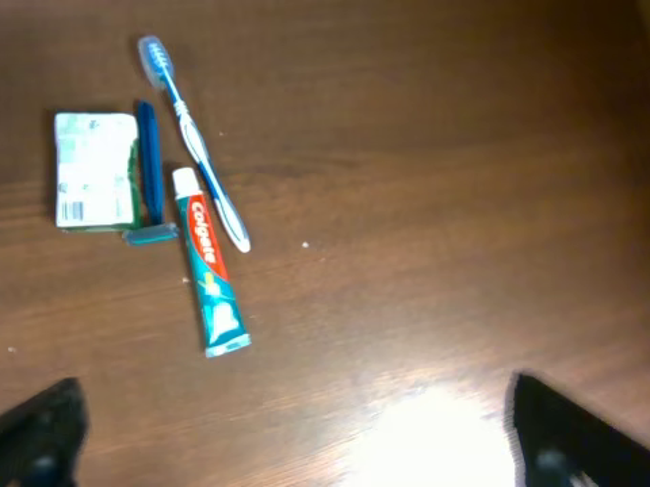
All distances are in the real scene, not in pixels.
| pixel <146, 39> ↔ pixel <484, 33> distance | 12.8 in. |
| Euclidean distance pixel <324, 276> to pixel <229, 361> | 4.0 in. |
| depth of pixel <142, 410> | 12.3 in. |
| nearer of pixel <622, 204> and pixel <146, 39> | Pixel <146, 39>. |
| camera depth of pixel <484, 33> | 17.9 in. |
